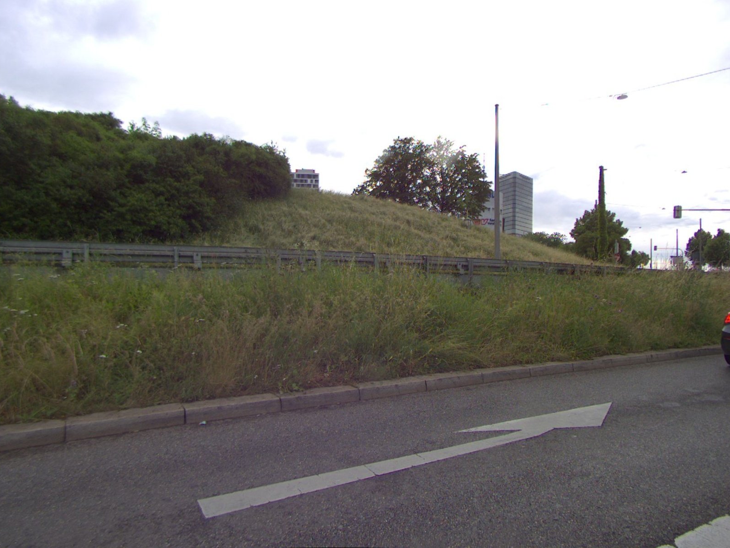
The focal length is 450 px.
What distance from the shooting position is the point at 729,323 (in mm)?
7829

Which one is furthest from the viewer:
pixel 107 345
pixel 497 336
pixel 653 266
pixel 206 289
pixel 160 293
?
pixel 653 266

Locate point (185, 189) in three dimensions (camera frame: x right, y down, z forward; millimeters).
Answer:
(-9395, -4240, 23079)

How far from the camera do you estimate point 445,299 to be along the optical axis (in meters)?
7.78

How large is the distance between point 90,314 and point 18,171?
1856 cm

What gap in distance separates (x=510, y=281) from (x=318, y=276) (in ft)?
12.9

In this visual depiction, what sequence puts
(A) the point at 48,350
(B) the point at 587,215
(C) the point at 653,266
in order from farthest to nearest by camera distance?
(B) the point at 587,215
(C) the point at 653,266
(A) the point at 48,350

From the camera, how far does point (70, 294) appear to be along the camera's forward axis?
18.8 feet

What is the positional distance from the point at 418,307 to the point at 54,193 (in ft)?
60.2

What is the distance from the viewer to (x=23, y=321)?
199 inches

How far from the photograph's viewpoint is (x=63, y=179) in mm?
19098

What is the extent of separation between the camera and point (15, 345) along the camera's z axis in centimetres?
430

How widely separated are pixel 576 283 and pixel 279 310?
7.32 meters

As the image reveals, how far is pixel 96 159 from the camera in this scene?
2055cm

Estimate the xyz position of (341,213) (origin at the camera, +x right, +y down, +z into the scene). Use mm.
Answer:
(-1762, -4301, 32905)

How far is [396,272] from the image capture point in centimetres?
952

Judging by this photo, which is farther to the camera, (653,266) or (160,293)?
(653,266)

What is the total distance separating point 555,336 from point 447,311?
2080 millimetres

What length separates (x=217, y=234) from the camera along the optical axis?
24564mm

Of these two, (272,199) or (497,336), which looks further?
(272,199)

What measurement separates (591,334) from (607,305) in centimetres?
78

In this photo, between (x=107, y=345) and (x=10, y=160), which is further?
(x=10, y=160)

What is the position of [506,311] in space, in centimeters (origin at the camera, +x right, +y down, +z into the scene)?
(240, 61, 782)
